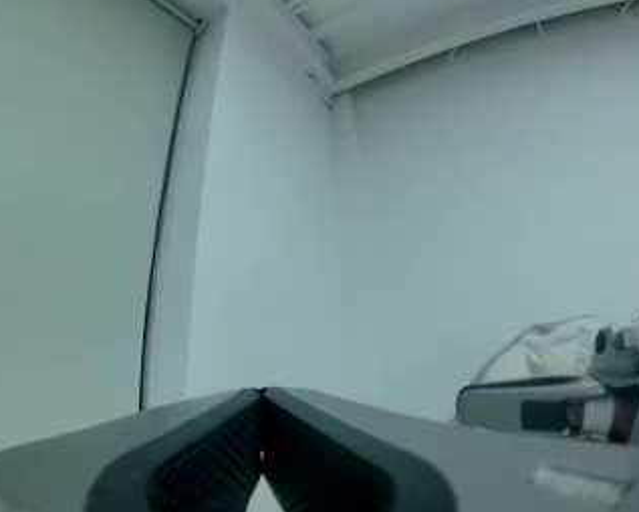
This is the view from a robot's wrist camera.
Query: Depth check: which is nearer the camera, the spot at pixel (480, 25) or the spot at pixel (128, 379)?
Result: The spot at pixel (128, 379).
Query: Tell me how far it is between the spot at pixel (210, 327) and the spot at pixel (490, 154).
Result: Around 1.60 m.
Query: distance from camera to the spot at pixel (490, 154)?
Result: Around 1.53 m.
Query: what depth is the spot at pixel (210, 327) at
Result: Around 0.85 m.
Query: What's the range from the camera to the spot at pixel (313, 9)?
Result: Around 1.50 m.
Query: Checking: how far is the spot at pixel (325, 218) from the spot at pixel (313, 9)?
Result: Around 1.27 m.
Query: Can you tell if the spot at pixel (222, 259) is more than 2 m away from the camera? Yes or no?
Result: No.
